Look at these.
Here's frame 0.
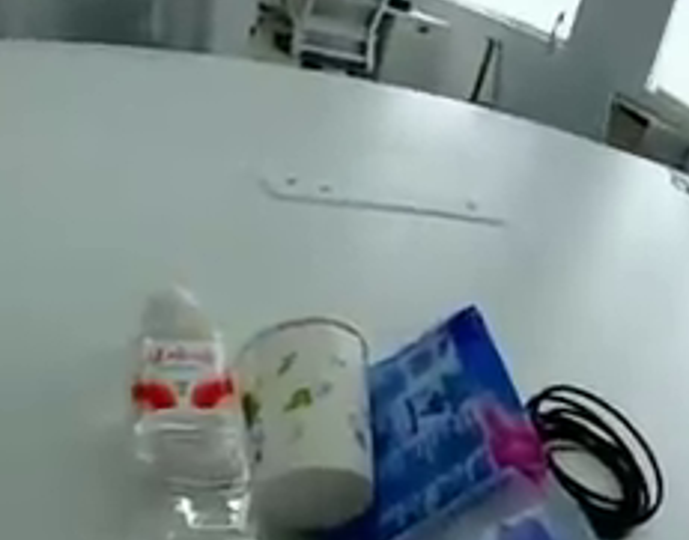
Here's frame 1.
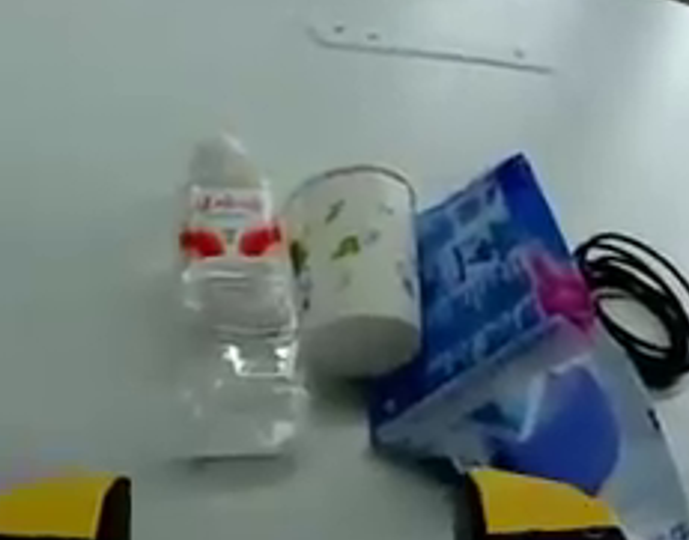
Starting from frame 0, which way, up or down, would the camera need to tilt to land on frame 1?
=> down
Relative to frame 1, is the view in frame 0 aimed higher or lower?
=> higher
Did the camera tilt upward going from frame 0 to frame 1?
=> no
